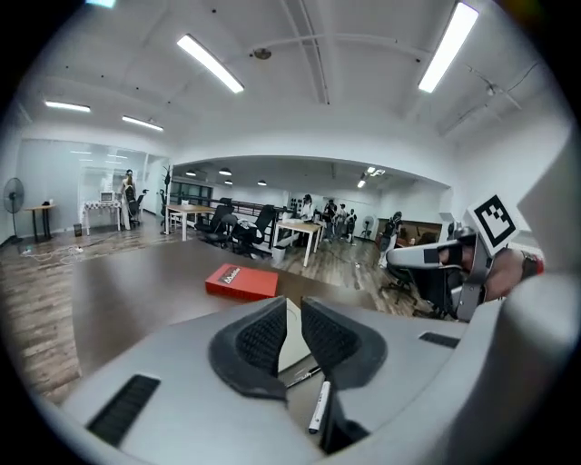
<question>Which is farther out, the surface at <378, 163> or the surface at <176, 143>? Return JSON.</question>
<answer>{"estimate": "surface at <176, 143>"}</answer>
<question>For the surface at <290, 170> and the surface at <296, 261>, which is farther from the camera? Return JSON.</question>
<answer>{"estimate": "surface at <290, 170>"}</answer>
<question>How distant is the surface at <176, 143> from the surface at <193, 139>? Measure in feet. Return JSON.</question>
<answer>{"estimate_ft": 3.1}</answer>
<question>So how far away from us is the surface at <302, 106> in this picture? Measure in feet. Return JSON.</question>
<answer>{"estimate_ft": 7.2}</answer>
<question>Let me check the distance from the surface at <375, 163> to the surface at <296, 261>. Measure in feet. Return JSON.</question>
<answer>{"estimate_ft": 7.9}</answer>
